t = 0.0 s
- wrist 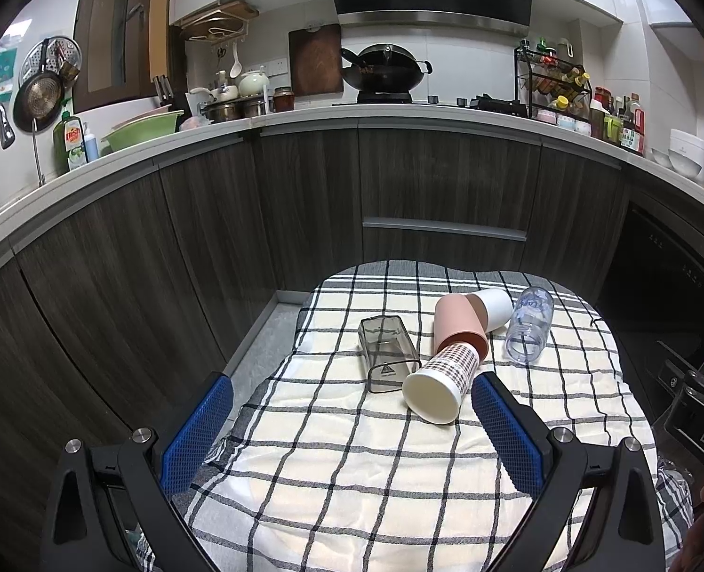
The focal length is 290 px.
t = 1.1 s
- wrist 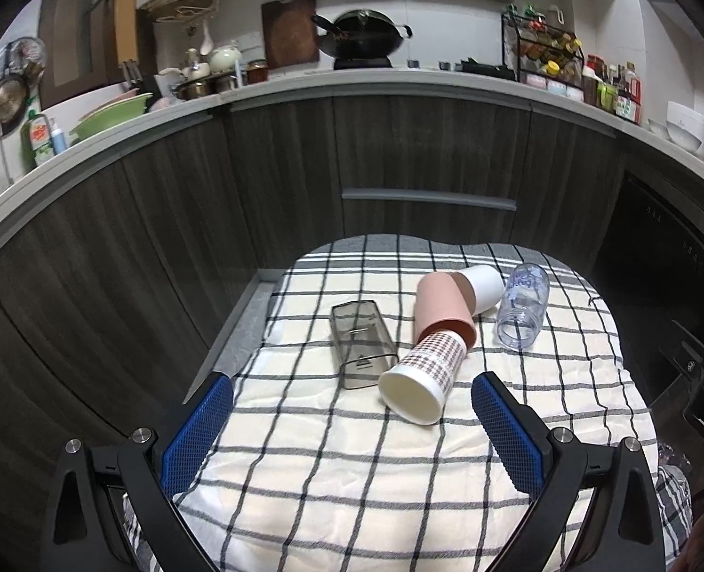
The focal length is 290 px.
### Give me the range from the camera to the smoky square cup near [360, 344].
31.9 cm.

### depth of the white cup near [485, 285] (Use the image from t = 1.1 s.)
35.9 cm.

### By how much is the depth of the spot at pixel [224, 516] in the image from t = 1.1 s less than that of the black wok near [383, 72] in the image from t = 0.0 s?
61.5 cm.

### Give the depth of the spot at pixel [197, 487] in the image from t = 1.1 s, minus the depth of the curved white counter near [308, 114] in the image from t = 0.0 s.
-56.7 cm.

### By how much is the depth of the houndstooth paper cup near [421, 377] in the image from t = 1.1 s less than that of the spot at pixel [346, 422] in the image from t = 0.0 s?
6.6 cm.

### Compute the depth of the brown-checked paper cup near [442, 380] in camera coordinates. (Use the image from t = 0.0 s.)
28.1 cm.

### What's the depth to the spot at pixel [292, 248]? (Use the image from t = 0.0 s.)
111.8 cm.

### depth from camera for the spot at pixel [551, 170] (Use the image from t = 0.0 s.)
72.1 cm.

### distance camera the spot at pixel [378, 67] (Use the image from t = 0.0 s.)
78.6 cm.

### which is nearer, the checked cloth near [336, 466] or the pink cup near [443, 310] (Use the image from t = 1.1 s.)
The checked cloth.

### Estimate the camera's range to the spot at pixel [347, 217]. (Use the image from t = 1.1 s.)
97.5 cm.

